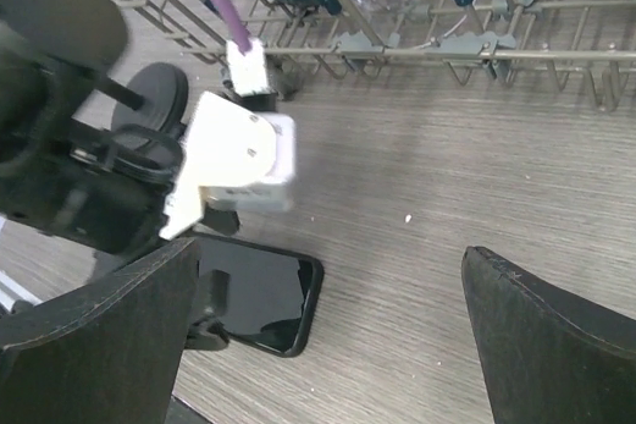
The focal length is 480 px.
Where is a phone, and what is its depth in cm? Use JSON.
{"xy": [275, 287], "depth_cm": 35.8}
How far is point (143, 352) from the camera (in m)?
0.108
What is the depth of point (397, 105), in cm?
36.4
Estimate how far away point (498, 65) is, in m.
0.248
